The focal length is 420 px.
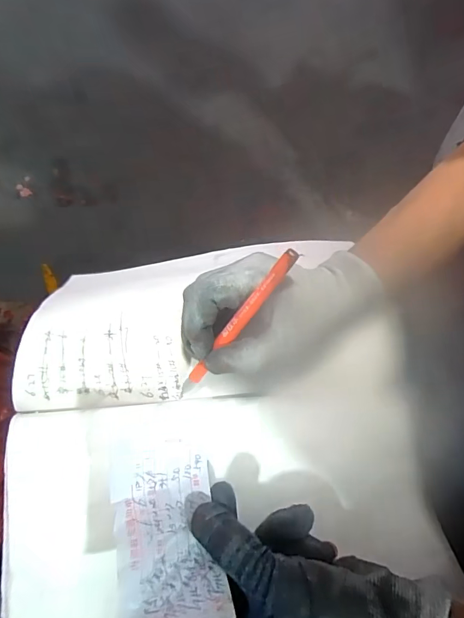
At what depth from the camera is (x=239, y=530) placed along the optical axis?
0.241 meters

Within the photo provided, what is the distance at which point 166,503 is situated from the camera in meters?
0.256

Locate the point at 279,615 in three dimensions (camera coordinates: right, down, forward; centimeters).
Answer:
(2.5, 15.8, 21.4)

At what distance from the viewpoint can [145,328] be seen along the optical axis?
0.332 meters

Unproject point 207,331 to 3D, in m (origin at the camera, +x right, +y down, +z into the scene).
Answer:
(-0.016, 0.015, 0.282)

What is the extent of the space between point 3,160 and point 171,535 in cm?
95.9

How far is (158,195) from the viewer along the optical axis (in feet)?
3.005

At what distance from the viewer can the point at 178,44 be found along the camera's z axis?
1.100 meters

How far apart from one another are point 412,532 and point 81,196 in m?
0.864

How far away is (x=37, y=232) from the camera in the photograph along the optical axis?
912 millimetres

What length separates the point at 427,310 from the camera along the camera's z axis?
1.092 ft

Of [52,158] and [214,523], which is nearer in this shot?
[214,523]

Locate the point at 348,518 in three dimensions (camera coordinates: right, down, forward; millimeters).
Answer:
(85, 154, 306)

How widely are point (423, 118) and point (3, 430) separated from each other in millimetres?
973

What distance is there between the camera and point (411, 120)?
0.894 m

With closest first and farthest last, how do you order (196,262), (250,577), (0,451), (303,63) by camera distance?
(250,577), (196,262), (0,451), (303,63)

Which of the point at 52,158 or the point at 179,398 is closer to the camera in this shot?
the point at 179,398

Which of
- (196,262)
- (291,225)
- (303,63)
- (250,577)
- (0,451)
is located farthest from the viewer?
(303,63)

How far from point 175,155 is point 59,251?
32.4 cm

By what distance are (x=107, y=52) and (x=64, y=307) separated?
3.311 feet

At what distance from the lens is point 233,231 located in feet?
2.894

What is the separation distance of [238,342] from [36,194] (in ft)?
2.675

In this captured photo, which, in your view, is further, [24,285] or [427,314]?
[24,285]
